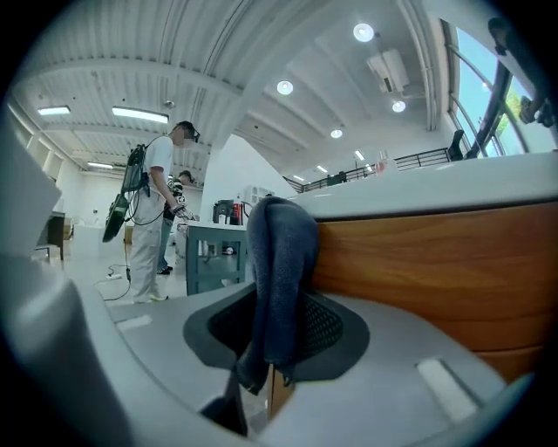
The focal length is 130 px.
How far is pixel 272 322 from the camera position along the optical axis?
78 millimetres

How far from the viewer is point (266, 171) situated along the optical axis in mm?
4566

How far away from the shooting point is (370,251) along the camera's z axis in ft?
0.236

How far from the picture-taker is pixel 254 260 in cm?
9.5

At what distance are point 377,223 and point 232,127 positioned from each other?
291.7 centimetres

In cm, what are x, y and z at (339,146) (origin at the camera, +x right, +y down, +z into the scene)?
(318.3, -382.4, 615.2)

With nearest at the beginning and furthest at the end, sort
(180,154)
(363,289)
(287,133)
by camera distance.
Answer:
(363,289)
(180,154)
(287,133)

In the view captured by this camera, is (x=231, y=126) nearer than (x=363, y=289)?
No

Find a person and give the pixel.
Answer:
(153, 219)

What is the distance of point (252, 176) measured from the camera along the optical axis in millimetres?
4022

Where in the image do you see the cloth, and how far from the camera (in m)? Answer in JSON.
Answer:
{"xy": [281, 248], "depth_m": 0.094}

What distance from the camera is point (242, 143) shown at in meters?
3.992

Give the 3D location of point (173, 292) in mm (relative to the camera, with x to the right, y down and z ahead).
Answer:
(-1219, 856, 1137)

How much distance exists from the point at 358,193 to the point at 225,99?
2.721 metres

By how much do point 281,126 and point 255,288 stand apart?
7.746 metres

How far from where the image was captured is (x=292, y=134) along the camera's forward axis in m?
6.636

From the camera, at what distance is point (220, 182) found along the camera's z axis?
10.113 feet

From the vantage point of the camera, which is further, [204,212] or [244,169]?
[244,169]

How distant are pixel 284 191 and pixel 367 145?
182.22 inches
